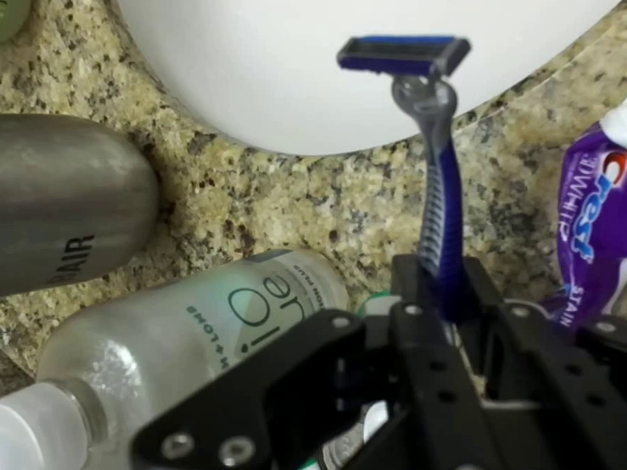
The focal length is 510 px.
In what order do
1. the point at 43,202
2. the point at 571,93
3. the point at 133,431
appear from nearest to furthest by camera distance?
1. the point at 133,431
2. the point at 571,93
3. the point at 43,202

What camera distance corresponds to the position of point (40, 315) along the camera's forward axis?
39.6 cm

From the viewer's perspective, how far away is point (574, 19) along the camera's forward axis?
0.641ft

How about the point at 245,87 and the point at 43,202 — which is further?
the point at 245,87

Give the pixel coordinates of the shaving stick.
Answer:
[440,188]

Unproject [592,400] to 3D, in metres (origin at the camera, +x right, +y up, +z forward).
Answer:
(0.049, -0.029, 0.087)

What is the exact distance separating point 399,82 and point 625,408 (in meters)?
0.099

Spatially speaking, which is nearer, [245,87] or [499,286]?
[499,286]

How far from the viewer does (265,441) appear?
89mm

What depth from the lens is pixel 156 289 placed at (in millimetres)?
203

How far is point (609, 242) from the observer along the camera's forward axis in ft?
0.564

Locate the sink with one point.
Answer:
(282,56)

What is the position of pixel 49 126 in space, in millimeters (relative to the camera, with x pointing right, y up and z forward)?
(-135, 56, 273)

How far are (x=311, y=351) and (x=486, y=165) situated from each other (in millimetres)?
144

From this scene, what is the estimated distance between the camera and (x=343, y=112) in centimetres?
25.9

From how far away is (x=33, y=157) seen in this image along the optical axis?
0.251 meters

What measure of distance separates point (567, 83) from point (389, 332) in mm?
142

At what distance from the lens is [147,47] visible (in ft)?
1.057

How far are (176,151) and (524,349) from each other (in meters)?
0.253
